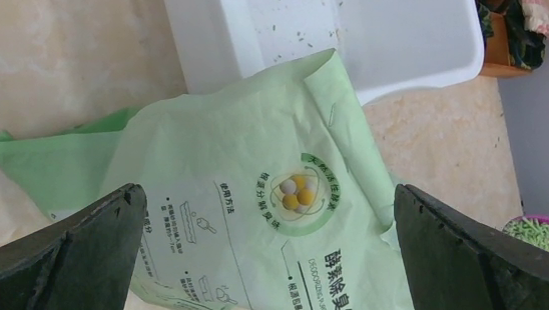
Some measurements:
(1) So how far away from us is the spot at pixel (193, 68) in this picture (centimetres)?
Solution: 36.5 cm
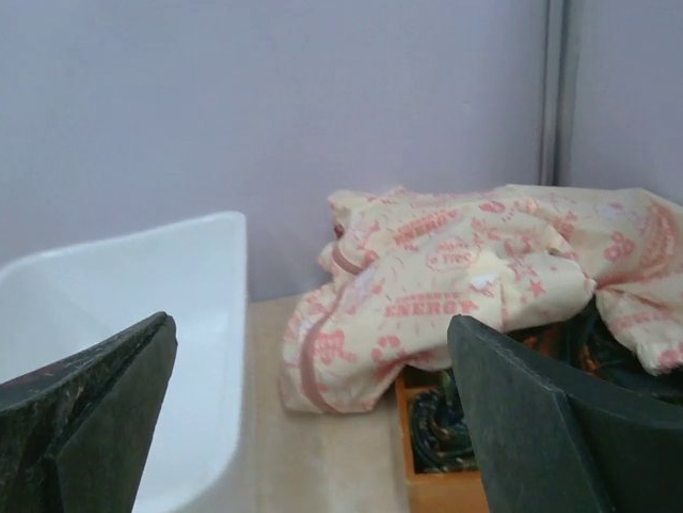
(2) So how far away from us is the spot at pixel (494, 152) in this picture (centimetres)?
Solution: 64.1 cm
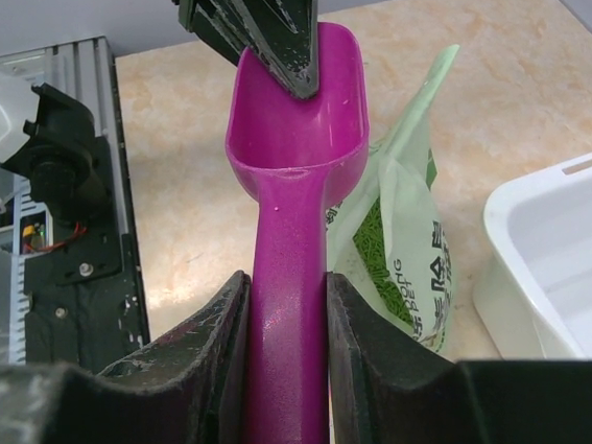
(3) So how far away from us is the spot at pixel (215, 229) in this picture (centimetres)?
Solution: 52.0 cm
